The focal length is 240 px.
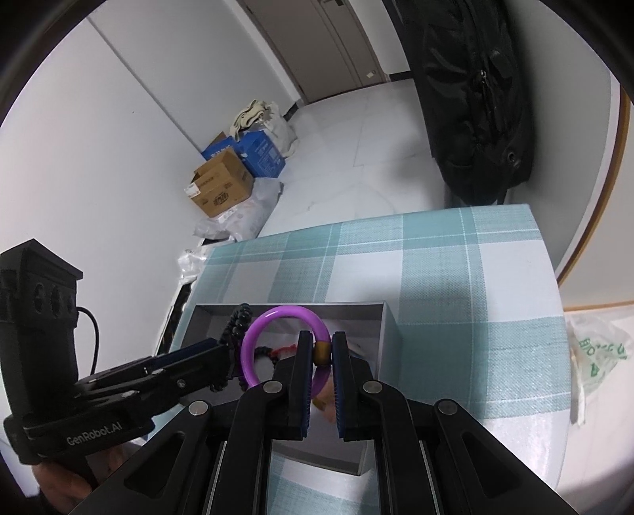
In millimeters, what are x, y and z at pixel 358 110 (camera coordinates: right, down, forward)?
(252, -1180, 1452)

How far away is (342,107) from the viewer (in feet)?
5.251

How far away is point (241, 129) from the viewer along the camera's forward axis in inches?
45.66

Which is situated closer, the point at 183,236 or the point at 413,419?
the point at 413,419

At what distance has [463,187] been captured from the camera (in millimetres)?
345

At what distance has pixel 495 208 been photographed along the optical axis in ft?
0.635

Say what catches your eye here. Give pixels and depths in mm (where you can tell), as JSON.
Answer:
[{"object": "purple ring", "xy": [254, 334]}, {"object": "teal-and-white checked worktop", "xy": [456, 277], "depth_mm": 182}, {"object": "small gold band", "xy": [322, 353]}]

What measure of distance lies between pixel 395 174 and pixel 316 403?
3.176 feet

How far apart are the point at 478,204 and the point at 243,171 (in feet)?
3.351

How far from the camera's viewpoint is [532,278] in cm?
14.5

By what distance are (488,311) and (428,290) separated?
55mm

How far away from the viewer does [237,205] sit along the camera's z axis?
1.050 meters

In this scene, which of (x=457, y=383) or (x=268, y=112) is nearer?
(x=457, y=383)

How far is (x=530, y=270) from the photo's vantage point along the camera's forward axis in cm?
14.9

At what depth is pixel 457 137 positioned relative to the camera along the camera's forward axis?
0.274 metres

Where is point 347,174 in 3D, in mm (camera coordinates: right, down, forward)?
(114, -458, 1050)

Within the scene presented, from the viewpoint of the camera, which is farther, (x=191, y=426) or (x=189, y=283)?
(x=189, y=283)

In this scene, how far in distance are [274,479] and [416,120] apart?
1.519 meters
